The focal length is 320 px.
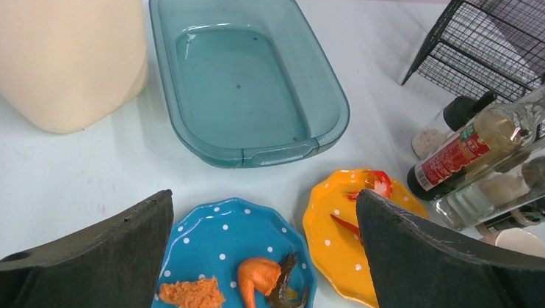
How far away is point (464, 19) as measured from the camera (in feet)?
2.70

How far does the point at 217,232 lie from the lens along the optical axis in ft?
1.31

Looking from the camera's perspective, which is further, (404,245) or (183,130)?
(183,130)

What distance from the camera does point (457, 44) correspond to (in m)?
0.75

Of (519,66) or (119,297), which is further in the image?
(519,66)

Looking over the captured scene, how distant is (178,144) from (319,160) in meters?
0.22

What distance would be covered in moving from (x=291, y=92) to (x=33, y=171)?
40.0cm

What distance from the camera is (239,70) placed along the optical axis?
562mm

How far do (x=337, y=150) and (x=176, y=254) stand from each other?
0.29 meters

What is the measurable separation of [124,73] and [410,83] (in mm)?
529

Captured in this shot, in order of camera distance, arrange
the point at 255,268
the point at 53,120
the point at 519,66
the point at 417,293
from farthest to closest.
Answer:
1. the point at 519,66
2. the point at 53,120
3. the point at 255,268
4. the point at 417,293

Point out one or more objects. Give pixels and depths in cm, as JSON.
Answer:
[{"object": "dark scrap", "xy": [283, 293], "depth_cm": 36.8}, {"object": "blue plate", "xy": [211, 238], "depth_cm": 39.3}, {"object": "orange plate", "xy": [328, 232], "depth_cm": 43.1}]

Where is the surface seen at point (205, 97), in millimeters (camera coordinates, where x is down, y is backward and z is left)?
(-92, -515, 110)

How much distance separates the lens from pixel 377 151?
0.53m

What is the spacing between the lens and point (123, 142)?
44.5 centimetres

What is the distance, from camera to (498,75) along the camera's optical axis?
2.317 ft

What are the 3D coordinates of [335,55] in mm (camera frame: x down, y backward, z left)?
(-200, -642, -127)

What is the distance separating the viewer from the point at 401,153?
0.54 m
